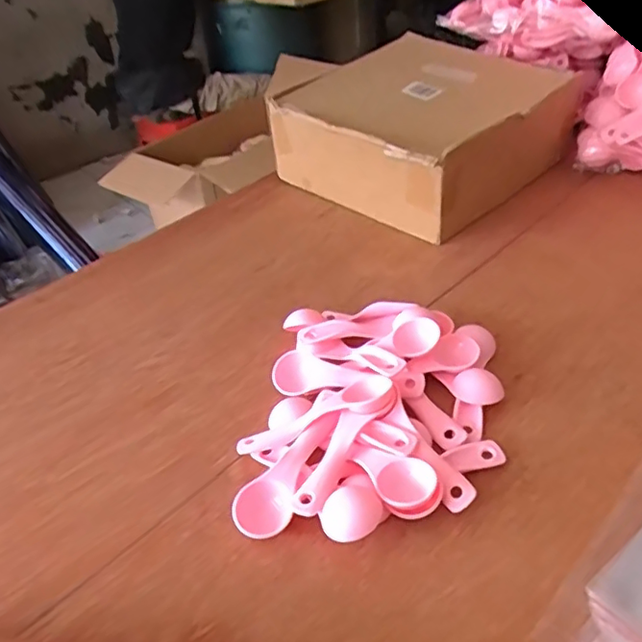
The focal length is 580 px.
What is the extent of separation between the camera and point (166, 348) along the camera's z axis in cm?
50.8

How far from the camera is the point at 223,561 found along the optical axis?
0.345 meters

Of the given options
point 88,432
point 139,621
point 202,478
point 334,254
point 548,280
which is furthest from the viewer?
point 334,254

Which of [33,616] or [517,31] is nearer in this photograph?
[33,616]

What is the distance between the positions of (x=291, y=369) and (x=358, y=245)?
21.2cm

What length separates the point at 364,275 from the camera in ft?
1.857

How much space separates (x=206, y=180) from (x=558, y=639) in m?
1.886

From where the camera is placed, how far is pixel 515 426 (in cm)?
40.0

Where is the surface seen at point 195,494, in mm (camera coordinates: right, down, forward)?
(-83, 115, 383)

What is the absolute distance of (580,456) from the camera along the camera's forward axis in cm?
37.6

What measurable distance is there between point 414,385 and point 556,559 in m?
0.141

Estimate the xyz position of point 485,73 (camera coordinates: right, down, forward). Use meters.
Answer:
(0.200, -0.301, 0.702)

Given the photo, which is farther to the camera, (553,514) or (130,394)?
(130,394)

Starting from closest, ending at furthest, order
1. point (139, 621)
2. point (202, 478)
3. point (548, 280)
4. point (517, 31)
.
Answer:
1. point (139, 621)
2. point (202, 478)
3. point (548, 280)
4. point (517, 31)

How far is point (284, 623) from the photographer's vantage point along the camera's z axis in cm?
31.4

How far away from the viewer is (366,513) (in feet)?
1.073

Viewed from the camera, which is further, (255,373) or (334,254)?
(334,254)

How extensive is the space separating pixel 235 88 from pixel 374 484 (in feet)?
8.205

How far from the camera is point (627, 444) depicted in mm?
374

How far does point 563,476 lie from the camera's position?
36.6cm

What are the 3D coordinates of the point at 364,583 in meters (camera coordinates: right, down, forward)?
(0.025, 0.148, 0.325)

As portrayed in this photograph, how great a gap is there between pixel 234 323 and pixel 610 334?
12.43 inches

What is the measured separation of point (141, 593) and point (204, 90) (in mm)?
2602
